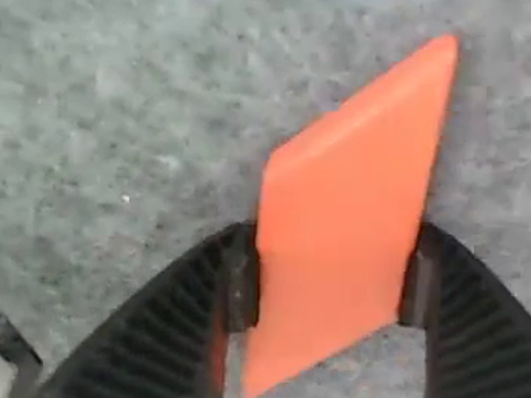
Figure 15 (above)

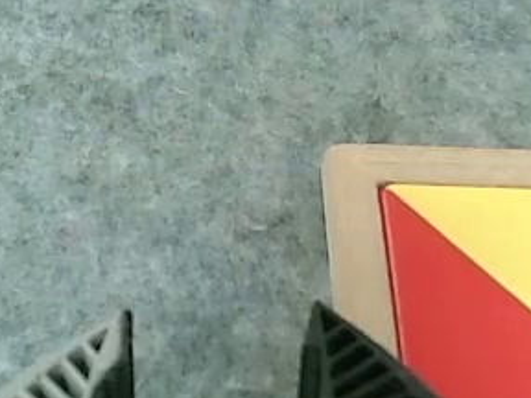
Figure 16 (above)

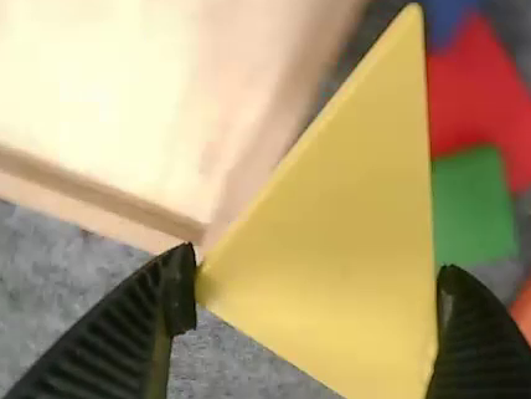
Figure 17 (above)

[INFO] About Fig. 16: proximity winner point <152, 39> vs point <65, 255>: point <65, 255>
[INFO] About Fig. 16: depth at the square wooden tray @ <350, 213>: 18cm
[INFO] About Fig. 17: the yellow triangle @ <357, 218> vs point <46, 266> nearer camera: the yellow triangle @ <357, 218>
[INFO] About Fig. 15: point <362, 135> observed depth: 10cm
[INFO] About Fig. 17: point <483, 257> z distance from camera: 18cm
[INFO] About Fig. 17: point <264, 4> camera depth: 15cm
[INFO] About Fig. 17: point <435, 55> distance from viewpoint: 16cm
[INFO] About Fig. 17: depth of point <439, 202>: 17cm
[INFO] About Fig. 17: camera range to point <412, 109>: 10cm
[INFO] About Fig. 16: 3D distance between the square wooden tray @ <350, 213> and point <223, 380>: 4cm
